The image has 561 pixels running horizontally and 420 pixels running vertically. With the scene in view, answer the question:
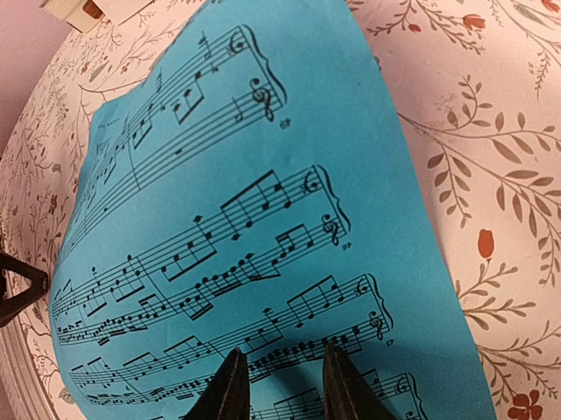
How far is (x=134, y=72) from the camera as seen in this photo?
0.199m

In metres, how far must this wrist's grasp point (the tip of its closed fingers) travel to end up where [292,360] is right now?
0.007

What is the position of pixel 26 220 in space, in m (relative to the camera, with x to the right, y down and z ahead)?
(-0.270, 0.014, 0.236)

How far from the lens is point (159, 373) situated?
0.111m

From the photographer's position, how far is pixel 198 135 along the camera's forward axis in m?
0.088

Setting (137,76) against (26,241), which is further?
(26,241)

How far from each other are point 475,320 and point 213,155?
10.0cm

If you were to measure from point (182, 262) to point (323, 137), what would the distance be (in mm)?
62

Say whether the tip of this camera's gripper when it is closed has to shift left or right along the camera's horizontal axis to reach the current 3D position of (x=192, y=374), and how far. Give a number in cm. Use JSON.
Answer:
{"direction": "left", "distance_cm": 4.0}

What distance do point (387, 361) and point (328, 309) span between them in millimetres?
28

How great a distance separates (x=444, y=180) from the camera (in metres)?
0.095

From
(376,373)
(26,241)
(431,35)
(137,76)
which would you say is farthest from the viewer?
(26,241)

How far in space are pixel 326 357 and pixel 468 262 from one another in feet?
0.185

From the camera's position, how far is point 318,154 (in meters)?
0.091

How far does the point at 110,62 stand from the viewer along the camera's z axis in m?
0.228

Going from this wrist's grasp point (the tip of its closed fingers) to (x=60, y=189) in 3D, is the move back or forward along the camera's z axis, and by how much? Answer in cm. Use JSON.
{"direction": "forward", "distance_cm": 11.5}

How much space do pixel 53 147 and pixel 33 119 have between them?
158 millimetres

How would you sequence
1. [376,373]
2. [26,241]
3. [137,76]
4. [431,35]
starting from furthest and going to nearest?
[26,241]
[137,76]
[431,35]
[376,373]

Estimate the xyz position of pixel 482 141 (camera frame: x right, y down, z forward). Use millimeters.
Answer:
(74, -25, 91)

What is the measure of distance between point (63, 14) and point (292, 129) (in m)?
0.408

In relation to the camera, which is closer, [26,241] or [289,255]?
[289,255]

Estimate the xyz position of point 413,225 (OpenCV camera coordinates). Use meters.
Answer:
(0.043, 0.006, 0.092)

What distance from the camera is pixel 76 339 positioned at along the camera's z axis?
0.360 ft

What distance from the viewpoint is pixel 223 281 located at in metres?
0.099

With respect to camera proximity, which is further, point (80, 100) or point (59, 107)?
point (59, 107)

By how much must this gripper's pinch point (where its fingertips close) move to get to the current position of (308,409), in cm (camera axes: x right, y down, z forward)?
(0.8, 2.2, 0.0)

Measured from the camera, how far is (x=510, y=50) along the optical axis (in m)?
0.091
